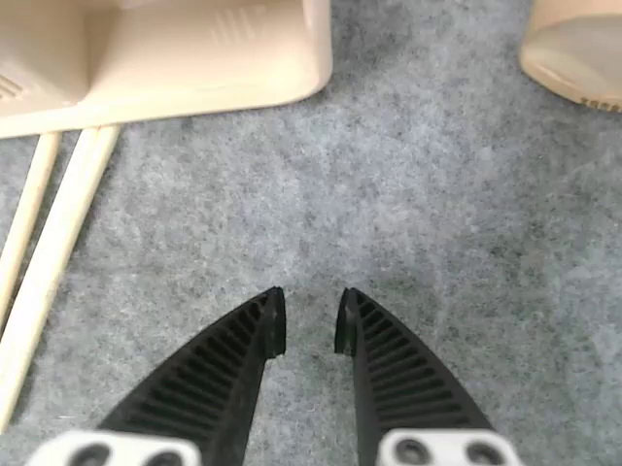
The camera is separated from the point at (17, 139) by 14.8 cm.
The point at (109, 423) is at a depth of 8.1 cm.
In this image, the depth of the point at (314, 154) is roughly 14.4 cm.
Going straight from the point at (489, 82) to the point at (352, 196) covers 5.9 cm.
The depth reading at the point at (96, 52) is 15.0 cm.
